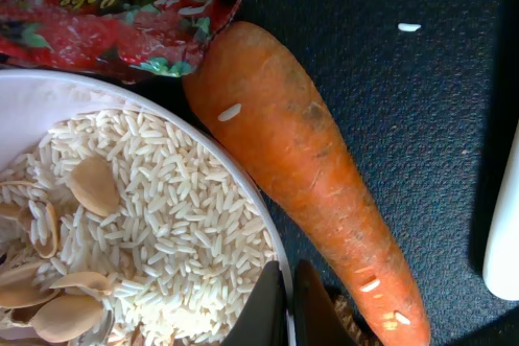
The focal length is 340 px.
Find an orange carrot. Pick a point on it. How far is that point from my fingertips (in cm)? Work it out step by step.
Where the fingertips would meet: pixel (289, 278), depth ≈ 9.5 cm
Orange carrot: pixel (279, 135), depth ≈ 9.1 cm
Ahead = object depth - fingertip depth = 9.1 - 9.5 = -0.4 cm
Right of the fingertips ≈ -0.3 cm
Down from the fingertips ≈ -4.0 cm
Total distance = sqrt(ahead^2 + right^2 + down^2) = sqrt((-0.4)^2 + (-0.3)^2 + (-4.0)^2) = 4.0 cm
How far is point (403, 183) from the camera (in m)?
0.121
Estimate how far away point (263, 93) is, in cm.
9.0
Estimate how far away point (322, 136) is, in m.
0.095
